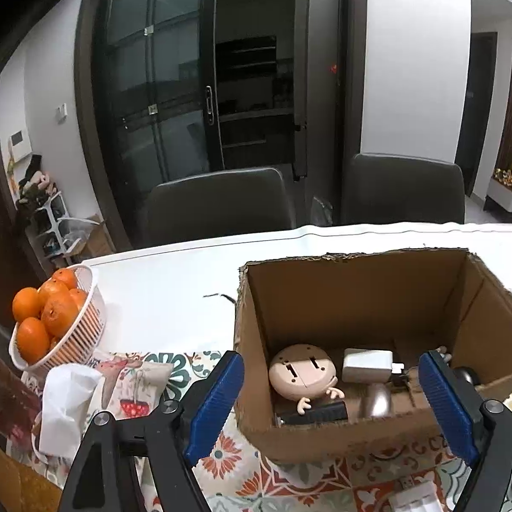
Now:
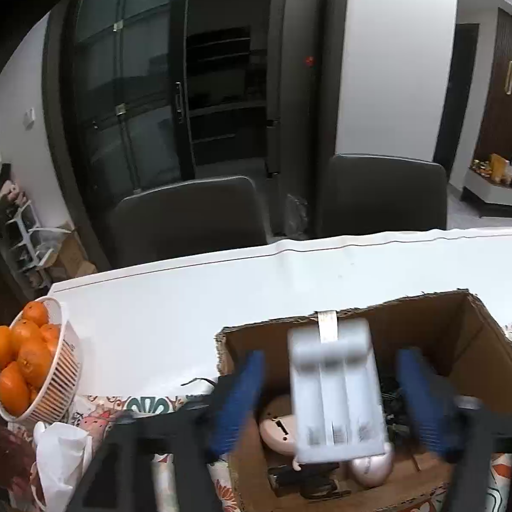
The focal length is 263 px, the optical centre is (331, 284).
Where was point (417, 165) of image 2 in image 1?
[436, 166]
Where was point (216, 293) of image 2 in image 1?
hidden
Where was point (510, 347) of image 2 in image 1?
[510, 297]
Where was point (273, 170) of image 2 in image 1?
[300, 173]
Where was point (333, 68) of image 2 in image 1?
[356, 75]
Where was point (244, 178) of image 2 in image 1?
[272, 169]
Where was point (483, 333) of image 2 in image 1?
[484, 287]
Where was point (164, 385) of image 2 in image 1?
[183, 343]
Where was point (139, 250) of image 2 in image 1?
[170, 233]
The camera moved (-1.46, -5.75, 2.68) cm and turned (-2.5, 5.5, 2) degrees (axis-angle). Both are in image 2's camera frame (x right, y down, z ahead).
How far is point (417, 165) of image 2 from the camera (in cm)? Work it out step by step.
Same point in image 1: (436, 166)
Lens distortion: too large to triangulate
Depth: about 66.7 cm
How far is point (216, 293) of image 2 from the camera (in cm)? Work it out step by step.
Same point in image 1: hidden, so can't triangulate
Depth: about 40.7 cm
